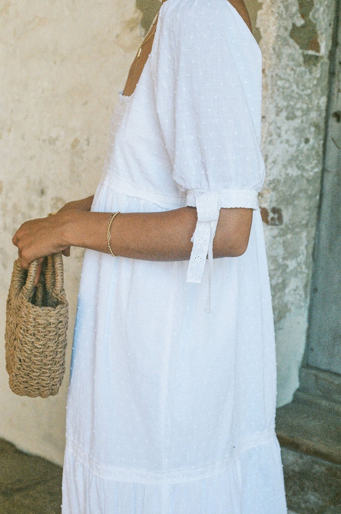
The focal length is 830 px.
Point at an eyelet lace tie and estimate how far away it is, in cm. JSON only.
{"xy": [203, 239], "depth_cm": 115.3}
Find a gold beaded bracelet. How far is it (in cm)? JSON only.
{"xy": [109, 234], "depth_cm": 122.8}
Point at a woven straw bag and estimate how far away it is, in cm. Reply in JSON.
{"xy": [36, 328], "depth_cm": 128.3}
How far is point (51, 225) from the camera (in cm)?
128.2
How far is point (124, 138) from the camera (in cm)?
125.7
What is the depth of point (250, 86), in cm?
115.6
